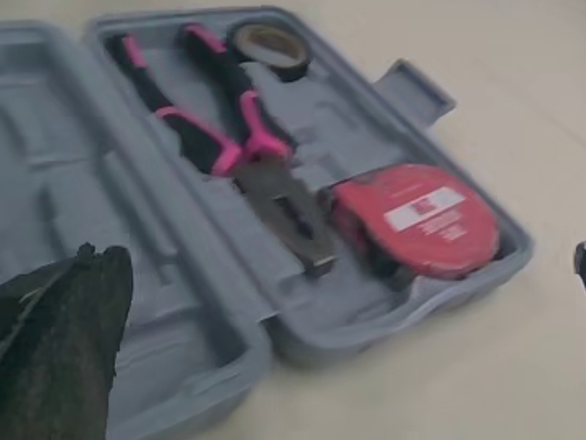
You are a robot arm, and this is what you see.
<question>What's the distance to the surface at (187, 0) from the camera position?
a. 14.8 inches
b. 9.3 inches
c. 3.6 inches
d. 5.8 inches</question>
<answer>a</answer>
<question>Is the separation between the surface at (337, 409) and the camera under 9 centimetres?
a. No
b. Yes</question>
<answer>a</answer>
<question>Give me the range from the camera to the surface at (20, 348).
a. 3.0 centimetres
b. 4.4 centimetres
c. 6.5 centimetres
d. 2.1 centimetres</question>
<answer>c</answer>
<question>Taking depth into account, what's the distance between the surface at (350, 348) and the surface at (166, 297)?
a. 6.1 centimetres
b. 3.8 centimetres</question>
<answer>a</answer>
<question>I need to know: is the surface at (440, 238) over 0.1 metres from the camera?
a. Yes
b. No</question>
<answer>a</answer>
